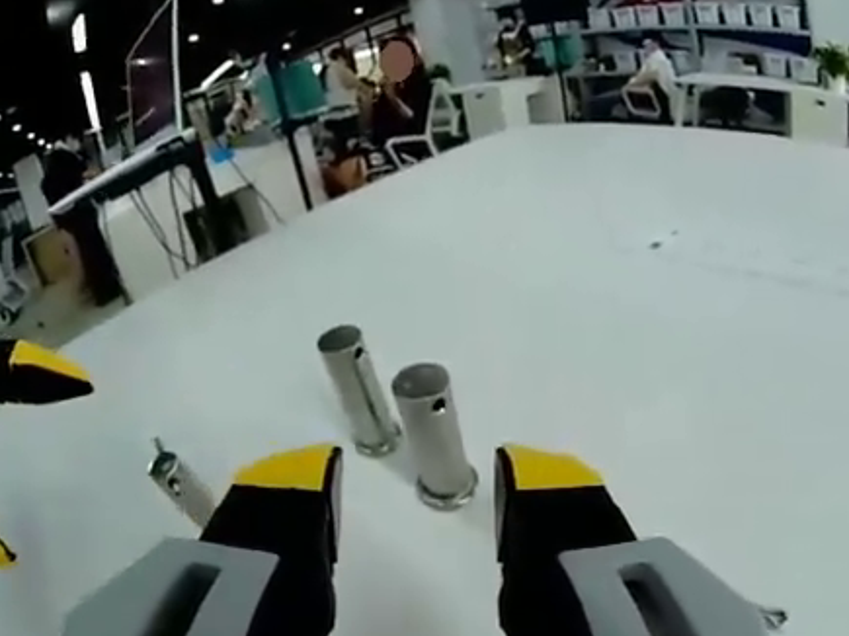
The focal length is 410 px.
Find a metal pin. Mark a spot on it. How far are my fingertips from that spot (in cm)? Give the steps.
Where the fingertips would meet: at (409, 454), depth ≈ 12.5 cm
Metal pin: at (420, 385), depth ≈ 12.9 cm
Forward = object depth - fingertip depth = 12.9 - 12.5 = 0.4 cm
Right of the fingertips ≈ 0.4 cm
Down from the fingertips ≈ -2.3 cm
Straight-line distance = √(forward² + right² + down²) = √(0.4² + 0.4² + (-2.3)²) = 2.4 cm
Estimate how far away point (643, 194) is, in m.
0.397
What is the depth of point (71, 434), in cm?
22.5
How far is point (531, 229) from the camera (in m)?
0.377
